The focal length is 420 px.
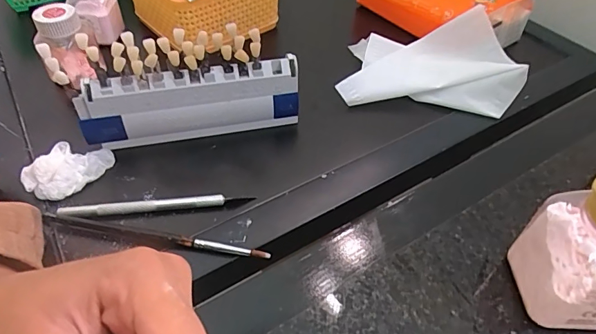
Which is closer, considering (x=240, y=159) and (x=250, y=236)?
(x=250, y=236)

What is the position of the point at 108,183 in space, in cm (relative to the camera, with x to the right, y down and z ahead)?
(-15.1, 1.3, 33.2)

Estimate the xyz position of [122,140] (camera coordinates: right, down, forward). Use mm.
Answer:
(-147, -22, 349)

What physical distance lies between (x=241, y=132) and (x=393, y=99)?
0.494 ft

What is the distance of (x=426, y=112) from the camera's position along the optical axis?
1.336 feet

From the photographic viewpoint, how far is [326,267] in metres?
0.219

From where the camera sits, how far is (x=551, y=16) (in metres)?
0.868

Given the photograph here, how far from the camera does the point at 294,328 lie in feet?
0.587

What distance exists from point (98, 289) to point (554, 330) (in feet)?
0.608

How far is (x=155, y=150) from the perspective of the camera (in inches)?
13.99

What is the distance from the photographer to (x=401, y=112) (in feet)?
1.334

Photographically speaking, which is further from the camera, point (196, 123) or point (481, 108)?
point (481, 108)

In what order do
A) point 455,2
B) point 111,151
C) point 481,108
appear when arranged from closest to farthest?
point 111,151
point 481,108
point 455,2

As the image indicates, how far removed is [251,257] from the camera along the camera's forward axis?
277 mm

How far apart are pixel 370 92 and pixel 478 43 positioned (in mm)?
126

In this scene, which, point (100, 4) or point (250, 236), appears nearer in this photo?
point (250, 236)

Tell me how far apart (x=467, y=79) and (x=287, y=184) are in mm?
211

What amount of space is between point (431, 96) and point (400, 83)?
0.109ft

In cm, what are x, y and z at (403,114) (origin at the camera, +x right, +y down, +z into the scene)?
(10.3, -5.2, 40.6)

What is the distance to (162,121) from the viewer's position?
0.350 meters

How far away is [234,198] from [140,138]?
10.5 cm

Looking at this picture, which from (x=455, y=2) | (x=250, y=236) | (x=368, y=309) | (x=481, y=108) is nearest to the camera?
(x=368, y=309)

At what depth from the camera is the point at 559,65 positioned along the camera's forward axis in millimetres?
486
